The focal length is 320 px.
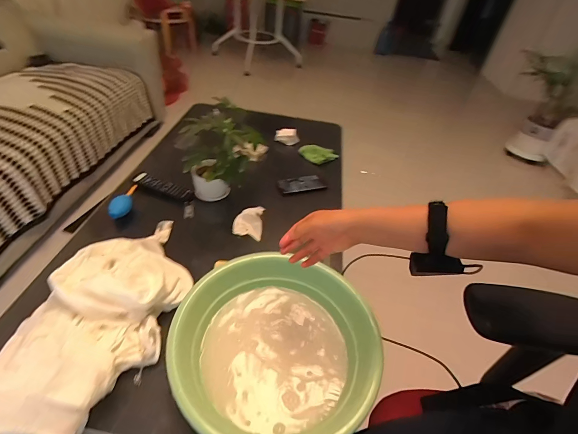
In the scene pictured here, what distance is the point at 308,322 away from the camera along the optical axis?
0.628 m

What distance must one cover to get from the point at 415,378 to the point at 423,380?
0.015 meters

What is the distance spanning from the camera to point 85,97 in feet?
4.771

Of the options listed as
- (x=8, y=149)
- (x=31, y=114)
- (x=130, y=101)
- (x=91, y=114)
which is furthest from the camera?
(x=130, y=101)

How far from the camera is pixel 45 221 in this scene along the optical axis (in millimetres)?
1208

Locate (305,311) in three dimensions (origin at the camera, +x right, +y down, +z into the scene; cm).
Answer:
(3.4, 19.3, 64.7)

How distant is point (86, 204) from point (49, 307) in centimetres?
95.4

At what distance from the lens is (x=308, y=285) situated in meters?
0.671

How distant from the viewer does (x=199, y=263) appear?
0.789 metres

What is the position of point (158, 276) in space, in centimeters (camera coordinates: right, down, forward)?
(-26.9, 12.2, 65.0)

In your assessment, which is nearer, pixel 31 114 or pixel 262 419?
pixel 262 419

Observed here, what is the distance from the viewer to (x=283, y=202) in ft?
3.379

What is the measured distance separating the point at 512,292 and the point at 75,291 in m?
0.744

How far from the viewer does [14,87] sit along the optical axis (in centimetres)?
136.8

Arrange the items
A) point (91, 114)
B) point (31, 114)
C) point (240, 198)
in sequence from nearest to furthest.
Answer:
point (240, 198) < point (31, 114) < point (91, 114)

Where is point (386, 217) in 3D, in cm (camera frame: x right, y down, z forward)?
(14.0, 0.0, 45.6)

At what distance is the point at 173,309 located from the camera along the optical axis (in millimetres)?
674

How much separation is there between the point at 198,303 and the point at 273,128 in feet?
3.503

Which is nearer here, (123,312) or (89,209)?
(123,312)

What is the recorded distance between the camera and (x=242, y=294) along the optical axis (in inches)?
25.43

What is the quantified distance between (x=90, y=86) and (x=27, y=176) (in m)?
0.622

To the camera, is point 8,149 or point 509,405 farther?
point 8,149

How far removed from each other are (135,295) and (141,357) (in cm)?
11.1
